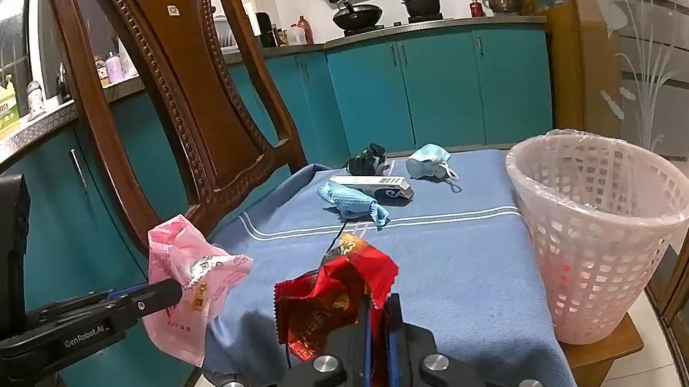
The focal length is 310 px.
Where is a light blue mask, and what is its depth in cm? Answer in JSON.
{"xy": [430, 161], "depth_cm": 46.9}
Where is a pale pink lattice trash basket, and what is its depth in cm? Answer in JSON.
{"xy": [626, 203], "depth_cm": 38.4}
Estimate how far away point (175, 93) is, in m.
0.333
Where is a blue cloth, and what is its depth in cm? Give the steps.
Location: (353, 203)
Opposite edges: (347, 219), (357, 189)
Size in pixels = √((357 − 347)² + (219 − 189)²) = 32 px
Real size ≈ 4.5 cm
Distance from the camera = focal length × real size ÷ size in pixels = 310 × 4.5 ÷ 32 = 43.6 cm
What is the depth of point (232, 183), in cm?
42.4
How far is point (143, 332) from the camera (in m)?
0.546
